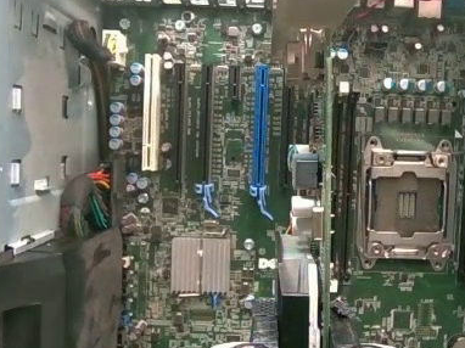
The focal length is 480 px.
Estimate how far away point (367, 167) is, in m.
0.369
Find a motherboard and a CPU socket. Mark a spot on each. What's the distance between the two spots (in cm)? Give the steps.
Motherboard: pixel (220, 139), depth ≈ 36.7 cm
CPU socket: pixel (407, 185), depth ≈ 37.0 cm
Gap in the image plane ≈ 14.8 cm
Depth gap = 37.0 - 36.7 = 0.3 cm
Distance = √(gap in the image plane² + depth gap²) = √(14.8² + 0.3²) = 14.8 cm
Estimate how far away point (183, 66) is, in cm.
35.8
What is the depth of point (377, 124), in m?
0.369
